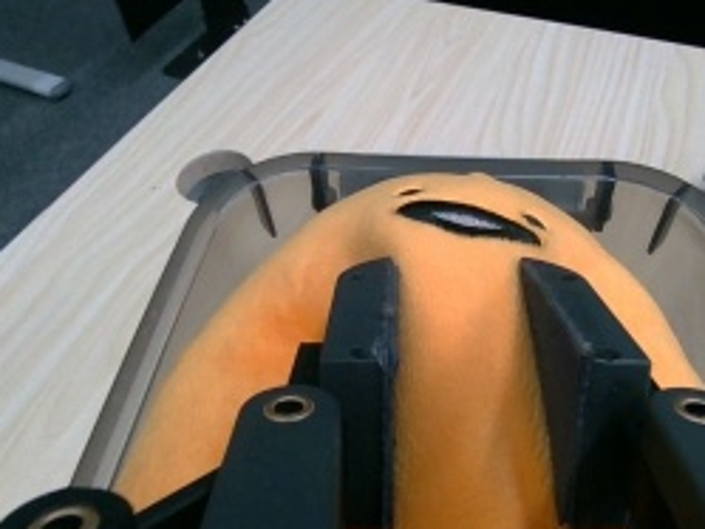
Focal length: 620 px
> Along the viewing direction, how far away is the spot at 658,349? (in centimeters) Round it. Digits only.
10
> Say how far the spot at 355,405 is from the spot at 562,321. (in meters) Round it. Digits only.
0.03
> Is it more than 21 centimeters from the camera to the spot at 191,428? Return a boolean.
False
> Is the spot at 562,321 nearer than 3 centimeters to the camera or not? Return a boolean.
False
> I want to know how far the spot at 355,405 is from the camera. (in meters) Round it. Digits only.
0.08
